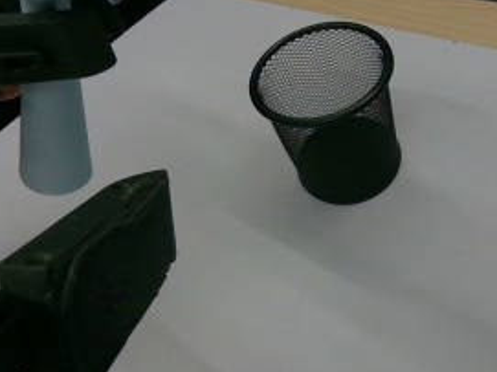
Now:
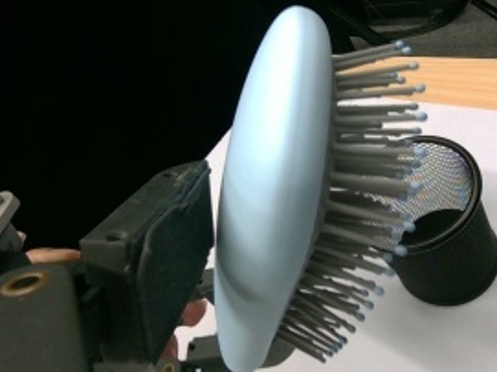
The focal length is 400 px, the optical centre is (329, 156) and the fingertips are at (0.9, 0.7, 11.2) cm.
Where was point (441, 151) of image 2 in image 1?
[356, 38]
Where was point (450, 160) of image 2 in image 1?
[364, 45]
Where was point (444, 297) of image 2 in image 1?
[337, 195]
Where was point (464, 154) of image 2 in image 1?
[381, 42]
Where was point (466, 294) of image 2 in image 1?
[361, 193]
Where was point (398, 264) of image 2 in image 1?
[295, 153]
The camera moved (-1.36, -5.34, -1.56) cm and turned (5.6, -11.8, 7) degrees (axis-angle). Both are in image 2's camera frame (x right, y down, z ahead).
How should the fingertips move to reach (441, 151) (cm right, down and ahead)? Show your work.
In image 1: (356, 38)
Lens distortion: small
Without the rotation = (356, 38) rotated by (-5.6, 11.8, -7) degrees = (427, 69)
Disparity in y = 69 - 151 = -82 px
Pixels from centre = 69 - 156 = -87 px
Depth = (focal length · move down - pixels from centre · move ahead) / disparity = (400 · (-5.34) - (-87) · (-1.56)) / (-82) = (-2136 - 135.72) / (-82) = -2271.72 / (-82) = 27.7 cm
Right of the camera = (x - centre x) · depth / focal length = (441 - 329) · 27.7 / 400 = 7.8 cm
Down from the camera = (y - centre y) · depth / focal length = (151 - 156) · 27.7 / 400 = -0.3 cm
Offset = (right, down, depth) - fingertips = (7.8, -0.3, 27.7) - (0.9, 0.7, 11.2) = (6.9, -1.0, 16.5) cm
Would the fingertips close on that exact spot? no
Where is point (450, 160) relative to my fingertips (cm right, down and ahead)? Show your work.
In image 1: (364, 45)
Lens distortion: small
Without the rotation = (364, 45) rotated by (-5.6, 11.8, -7) degrees = (436, 74)
Disparity in y = 74 - 160 = -86 px
Pixels from centre = 74 - 156 = -82 px
Depth = (focal length · move down - pixels from centre · move ahead) / disparity = (400 · (-5.34) - (-82) · (-1.56)) / (-86) = (-2136 - 127.92) / (-86) = -2263.92 / (-86) = 26.3 cm
Right of the camera = (x - centre x) · depth / focal length = (450 - 329) · 26.3 / 400 = 8.0 cm
Down from the camera = (y - centre y) · depth / focal length = (160 - 156) · 26.3 / 400 = 0.3 cm
Offset = (right, down, depth) - fingertips = (8.0, 0.3, 26.3) - (0.9, 0.7, 11.2) = (7.1, -0.4, 15.1) cm
Would the fingertips close on that exact spot? no
